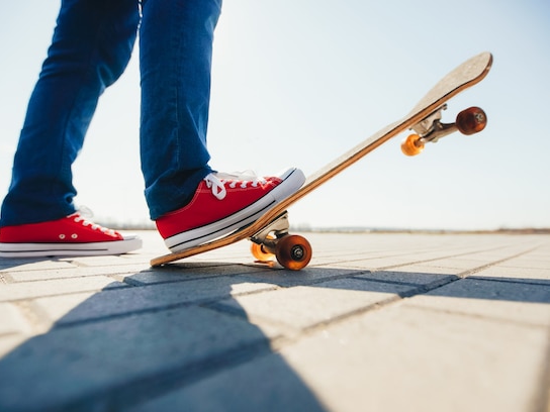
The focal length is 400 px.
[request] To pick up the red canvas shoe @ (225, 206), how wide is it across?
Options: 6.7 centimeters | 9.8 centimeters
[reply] 9.8 centimeters
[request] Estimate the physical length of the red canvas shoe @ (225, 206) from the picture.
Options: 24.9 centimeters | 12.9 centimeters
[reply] 24.9 centimeters
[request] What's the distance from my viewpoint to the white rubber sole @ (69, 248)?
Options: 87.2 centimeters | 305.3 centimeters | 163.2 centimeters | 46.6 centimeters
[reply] 87.2 centimeters
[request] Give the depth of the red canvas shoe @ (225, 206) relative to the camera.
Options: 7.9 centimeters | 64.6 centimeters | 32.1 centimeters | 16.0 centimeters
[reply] 64.6 centimeters
